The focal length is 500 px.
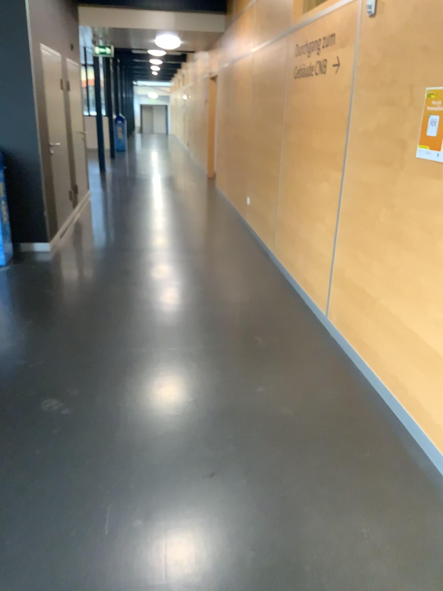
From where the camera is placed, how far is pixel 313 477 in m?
2.05

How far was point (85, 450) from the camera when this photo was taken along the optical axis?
2180mm

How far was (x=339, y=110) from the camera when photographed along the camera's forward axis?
314 cm

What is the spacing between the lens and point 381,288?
2.61 metres

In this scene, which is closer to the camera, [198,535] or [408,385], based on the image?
[198,535]

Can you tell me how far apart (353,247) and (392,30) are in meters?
1.15

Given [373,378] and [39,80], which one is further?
[39,80]

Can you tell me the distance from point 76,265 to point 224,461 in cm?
302

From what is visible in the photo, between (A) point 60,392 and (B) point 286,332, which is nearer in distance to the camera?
(A) point 60,392

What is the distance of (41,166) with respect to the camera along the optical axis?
15.2 ft

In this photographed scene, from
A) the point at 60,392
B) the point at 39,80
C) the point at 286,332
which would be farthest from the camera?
the point at 39,80

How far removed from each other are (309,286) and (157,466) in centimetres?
221

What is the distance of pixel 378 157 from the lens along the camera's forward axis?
2.61 meters

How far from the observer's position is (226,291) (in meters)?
4.16

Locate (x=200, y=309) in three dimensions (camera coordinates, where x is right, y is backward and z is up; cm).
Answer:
(-15, -375, -15)

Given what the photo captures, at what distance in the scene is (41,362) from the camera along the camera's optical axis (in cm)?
290

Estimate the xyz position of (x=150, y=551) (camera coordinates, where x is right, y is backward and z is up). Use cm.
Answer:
(-24, -169, -89)

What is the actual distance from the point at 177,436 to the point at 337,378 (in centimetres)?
104

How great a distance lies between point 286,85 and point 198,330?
110 inches

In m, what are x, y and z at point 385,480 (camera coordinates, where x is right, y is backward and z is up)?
(0.68, -2.06, -0.79)

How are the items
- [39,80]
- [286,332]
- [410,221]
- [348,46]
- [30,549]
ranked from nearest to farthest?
[30,549] → [410,221] → [348,46] → [286,332] → [39,80]

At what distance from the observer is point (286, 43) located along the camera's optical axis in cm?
484

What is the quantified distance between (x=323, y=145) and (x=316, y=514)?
2.48 m
